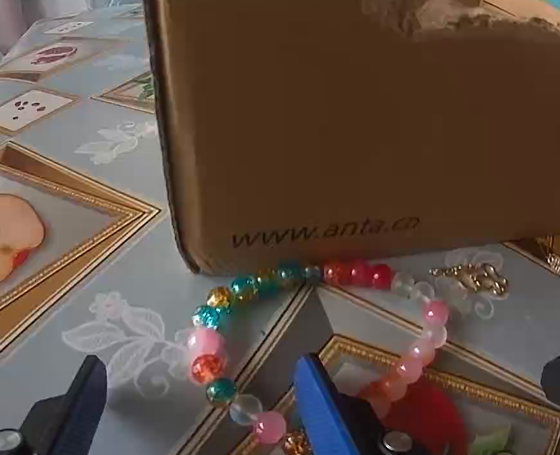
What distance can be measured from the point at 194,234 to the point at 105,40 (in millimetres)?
359

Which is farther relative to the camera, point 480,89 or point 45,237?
point 45,237

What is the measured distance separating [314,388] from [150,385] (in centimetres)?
5.4

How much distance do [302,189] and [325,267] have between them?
3.9cm

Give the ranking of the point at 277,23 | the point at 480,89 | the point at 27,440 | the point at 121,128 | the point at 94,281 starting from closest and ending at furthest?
the point at 27,440, the point at 277,23, the point at 480,89, the point at 94,281, the point at 121,128

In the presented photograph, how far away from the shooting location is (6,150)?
20.3cm

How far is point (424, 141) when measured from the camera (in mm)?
127

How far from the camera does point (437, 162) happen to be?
13.5 centimetres

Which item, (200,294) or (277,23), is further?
(200,294)

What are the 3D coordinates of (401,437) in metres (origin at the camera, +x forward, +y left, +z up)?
(0.077, -0.030, -0.046)

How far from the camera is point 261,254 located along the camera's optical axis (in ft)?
0.48

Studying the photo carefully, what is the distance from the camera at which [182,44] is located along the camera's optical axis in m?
0.09

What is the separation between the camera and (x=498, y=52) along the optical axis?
0.10 metres

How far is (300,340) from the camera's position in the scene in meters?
0.14

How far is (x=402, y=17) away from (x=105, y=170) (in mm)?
164

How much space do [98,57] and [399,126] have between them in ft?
1.06

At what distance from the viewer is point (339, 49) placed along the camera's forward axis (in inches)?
3.92

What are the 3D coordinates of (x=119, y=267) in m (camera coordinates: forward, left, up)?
(0.149, 0.064, -0.016)

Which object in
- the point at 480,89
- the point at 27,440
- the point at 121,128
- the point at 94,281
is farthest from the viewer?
the point at 121,128

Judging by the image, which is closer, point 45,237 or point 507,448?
point 507,448

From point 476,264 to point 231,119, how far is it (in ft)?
0.44

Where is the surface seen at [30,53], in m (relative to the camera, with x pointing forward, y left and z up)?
(0.355, 0.269, 0.211)

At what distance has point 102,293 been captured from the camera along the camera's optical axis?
13.9 cm
